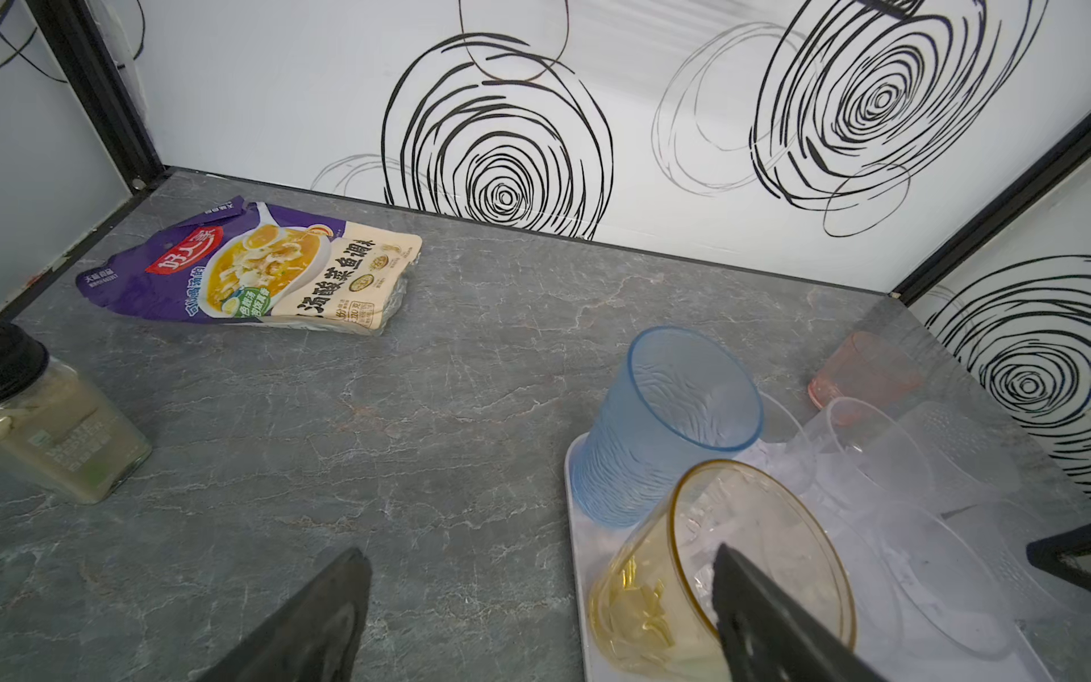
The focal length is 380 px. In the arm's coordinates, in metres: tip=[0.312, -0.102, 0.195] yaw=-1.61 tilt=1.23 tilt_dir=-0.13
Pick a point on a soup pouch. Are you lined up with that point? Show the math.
Soup pouch: pixel (252, 263)
Spot straight below the gripper: (462, 657)
Gap right in the picture ~ -0.235 m
Gap up in the picture ~ 0.266 m
Picture right, in the arm's axes = (cos(yaw), sin(yaw)) = (cos(-1.61), sin(-1.61)) = (-0.039, -0.999)
Picture up, in the arm's axes = (-sin(yaw), cos(yaw)) = (0.999, -0.039)
Move = gap right * picture right + gap up * picture up = -0.235 * (-0.039, -0.999) + 0.266 * (0.999, -0.039) = (0.275, 0.224) m
Target = tip + move = (0.312, -0.102) + (0.275, 0.224) = (0.587, 0.122) m
Distance to move = sqrt(0.275**2 + 0.224**2) = 0.355 m
Lined up (within 0.02 m)? 0.355 >= 0.02, so no
